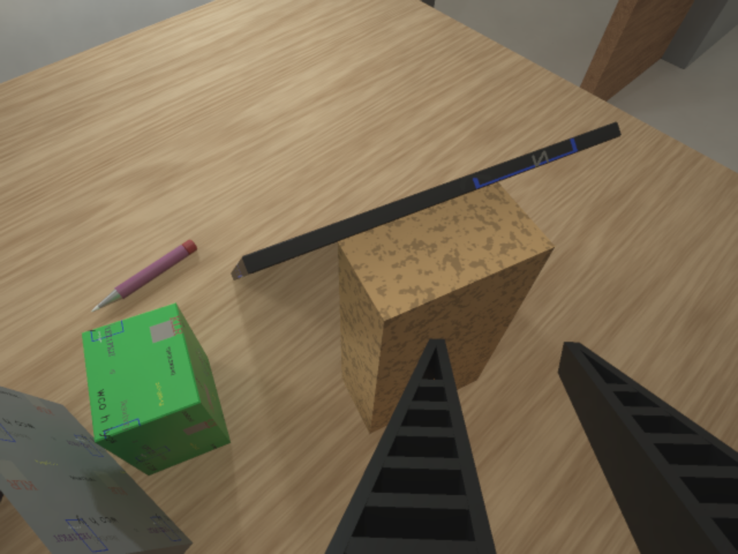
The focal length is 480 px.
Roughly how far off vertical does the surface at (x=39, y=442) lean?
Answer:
Around 10°.
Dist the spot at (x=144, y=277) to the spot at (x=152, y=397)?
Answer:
Around 149 millimetres.
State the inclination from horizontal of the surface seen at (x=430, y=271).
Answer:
Around 0°.
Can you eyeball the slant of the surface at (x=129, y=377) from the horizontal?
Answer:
Around 0°.
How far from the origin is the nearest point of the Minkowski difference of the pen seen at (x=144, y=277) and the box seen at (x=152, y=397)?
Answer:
Around 68 millimetres.
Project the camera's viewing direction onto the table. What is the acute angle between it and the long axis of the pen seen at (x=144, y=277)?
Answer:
Around 41°.
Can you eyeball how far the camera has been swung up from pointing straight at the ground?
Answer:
Around 34°.
